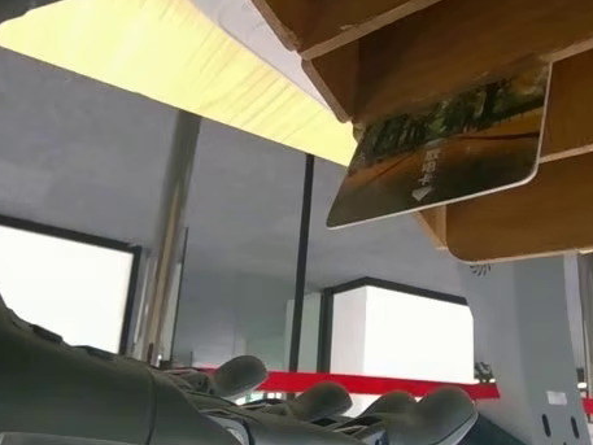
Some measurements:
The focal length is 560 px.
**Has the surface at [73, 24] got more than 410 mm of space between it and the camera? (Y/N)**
N

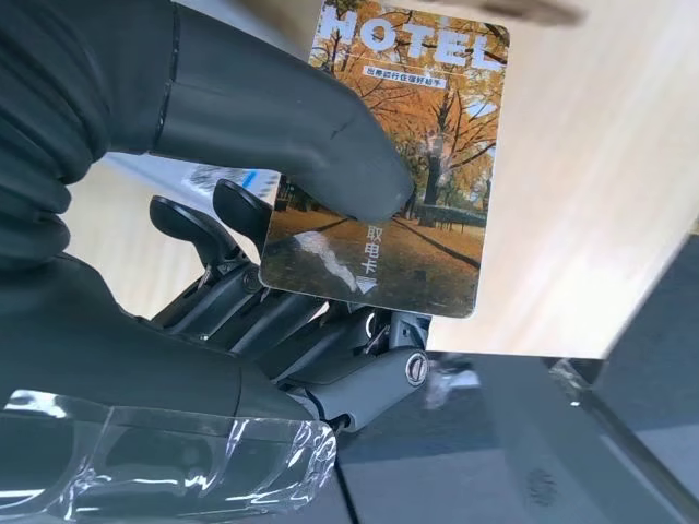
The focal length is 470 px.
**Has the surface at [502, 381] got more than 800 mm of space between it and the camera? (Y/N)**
Y

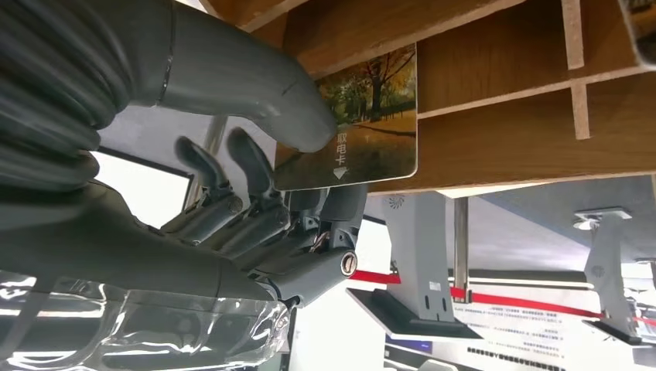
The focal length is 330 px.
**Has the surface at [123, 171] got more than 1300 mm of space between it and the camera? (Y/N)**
Y

